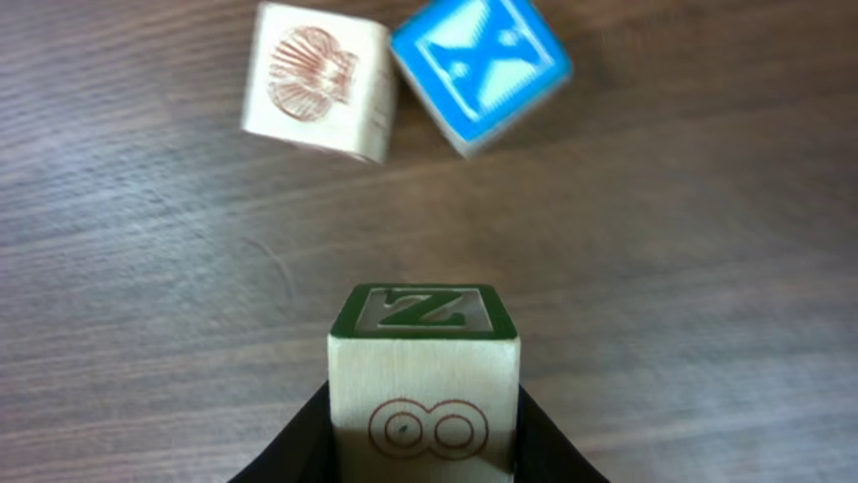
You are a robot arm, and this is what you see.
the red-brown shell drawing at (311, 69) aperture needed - 1.9 centimeters
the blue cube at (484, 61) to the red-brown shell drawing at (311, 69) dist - 3.9 centimeters
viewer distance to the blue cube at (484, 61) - 9.7 centimeters
